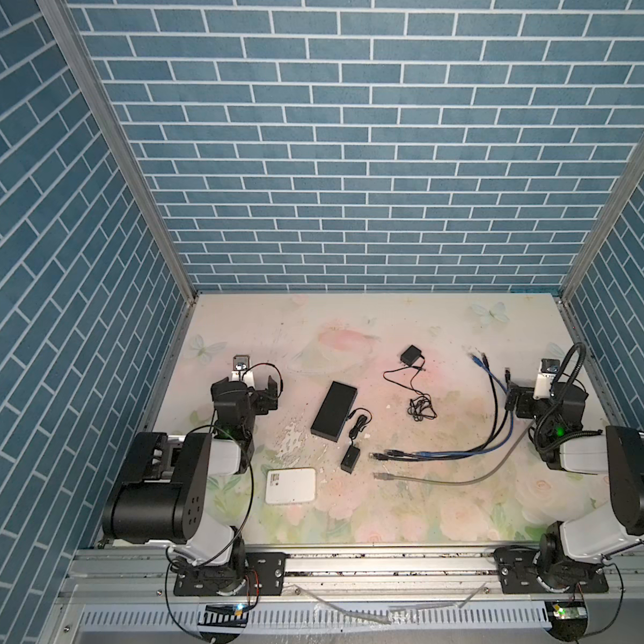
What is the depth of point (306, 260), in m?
1.192
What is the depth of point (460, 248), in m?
1.150
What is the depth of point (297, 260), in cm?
119.1
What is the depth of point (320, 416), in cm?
95.1
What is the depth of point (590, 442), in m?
0.615
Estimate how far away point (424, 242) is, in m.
1.134
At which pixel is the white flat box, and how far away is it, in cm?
(282, 484), 84.4 cm
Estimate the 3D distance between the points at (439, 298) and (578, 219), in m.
0.437
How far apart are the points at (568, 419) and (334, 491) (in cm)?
49.7
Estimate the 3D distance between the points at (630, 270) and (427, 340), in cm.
53.8
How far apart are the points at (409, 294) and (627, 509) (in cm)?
86.1
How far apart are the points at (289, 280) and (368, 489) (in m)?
0.685
